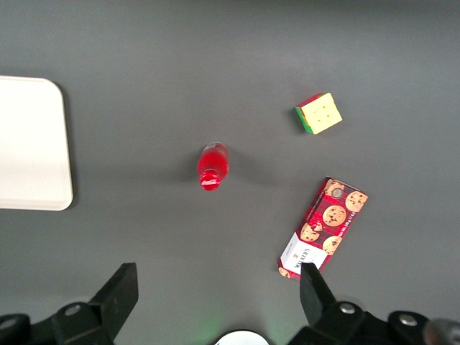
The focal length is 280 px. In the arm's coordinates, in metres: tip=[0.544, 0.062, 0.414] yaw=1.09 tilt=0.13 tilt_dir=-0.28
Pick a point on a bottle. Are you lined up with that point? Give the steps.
Bottle: pixel (213, 163)
Where the gripper would land: (223, 150)
Gap right in the image ≈ -0.015 m
Gap up in the image ≈ -0.006 m
Image right, in the arm's axes = (cos(yaw), sin(yaw)) = (cos(1.09), sin(1.09)) = (0.462, 0.887)
Image up, in the arm's axes = (-sin(yaw), cos(yaw)) = (-0.887, 0.462)
Move = gap right × image right + gap up × image up = -0.015 × (0.462, 0.887) + (-0.006) × (-0.887, 0.462) = (-0.002, -0.016) m
Target = tip + move = (0.544, 0.062) + (-0.002, -0.016) = (0.542, 0.046) m
Distance to move = √((-0.002)² + (-0.016)²) = 0.016 m
Lined up (within 0.02 m)? 0.016 < 0.02, so yes
